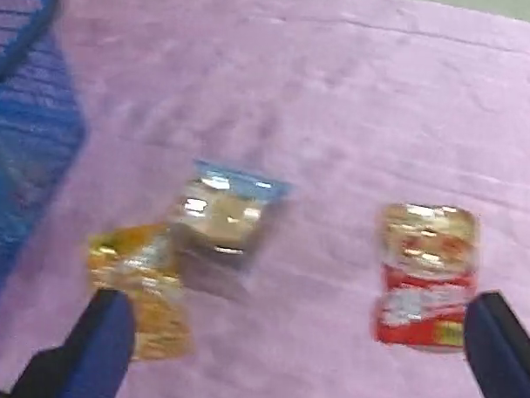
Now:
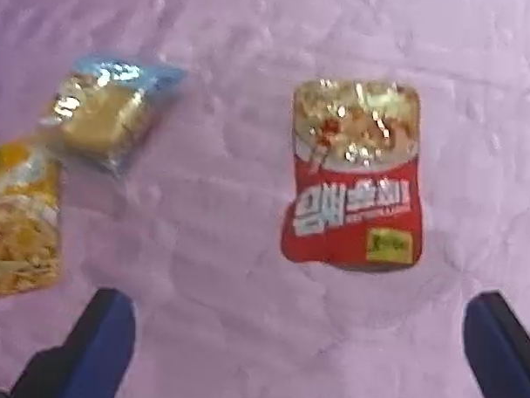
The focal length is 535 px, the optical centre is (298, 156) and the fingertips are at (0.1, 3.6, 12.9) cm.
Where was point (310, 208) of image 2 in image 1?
[396, 305]
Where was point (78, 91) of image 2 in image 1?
[203, 195]
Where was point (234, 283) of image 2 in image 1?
[335, 357]
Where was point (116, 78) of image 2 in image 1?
[237, 188]
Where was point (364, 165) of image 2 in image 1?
[437, 273]
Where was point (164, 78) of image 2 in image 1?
[278, 192]
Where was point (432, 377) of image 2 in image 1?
out of view
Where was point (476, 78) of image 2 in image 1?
[518, 206]
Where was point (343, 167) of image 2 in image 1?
[422, 274]
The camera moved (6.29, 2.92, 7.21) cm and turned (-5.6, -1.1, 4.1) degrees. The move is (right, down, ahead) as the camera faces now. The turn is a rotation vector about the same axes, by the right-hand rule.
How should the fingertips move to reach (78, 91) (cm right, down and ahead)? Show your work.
Match in image 1: (203, 195)
Lens distortion: too large to triangulate
Estimated depth ~ 25.9 cm
Right of the camera ~ -11.4 cm
Down from the camera ~ -3.4 cm
From the fingertips = (right, down, depth) - fingertips = (-11.4, -3.4, 25.9) - (0.1, 3.6, 12.9) = (-11.5, -7.0, 13.0) cm
Would closing now pinch that exact spot? no
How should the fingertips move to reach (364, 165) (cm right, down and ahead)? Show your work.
Match in image 1: (437, 273)
Lens distortion: too large to triangulate
Estimated depth ~ 23.6 cm
Right of the camera = (x - centre x) * depth / focal length = (364 - 298) * 23.6 / 535 = 2.9 cm
Down from the camera = (y - centre y) * depth / focal length = (165 - 156) * 23.6 / 535 = 0.4 cm
From the fingertips = (right, down, depth) - fingertips = (2.9, 0.4, 23.6) - (0.1, 3.6, 12.9) = (2.8, -3.2, 10.7) cm
Would closing now pinch that exact spot? no
